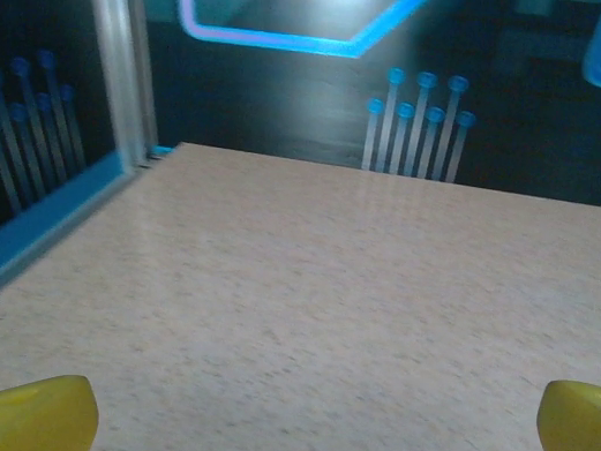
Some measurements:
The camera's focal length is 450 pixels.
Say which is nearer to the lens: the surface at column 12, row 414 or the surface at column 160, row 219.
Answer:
The surface at column 12, row 414
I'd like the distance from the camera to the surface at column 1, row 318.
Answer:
33.1 cm
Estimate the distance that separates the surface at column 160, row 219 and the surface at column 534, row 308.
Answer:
36.3 cm
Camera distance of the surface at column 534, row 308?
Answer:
37.9 cm
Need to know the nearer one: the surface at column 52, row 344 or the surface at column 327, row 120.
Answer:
The surface at column 52, row 344
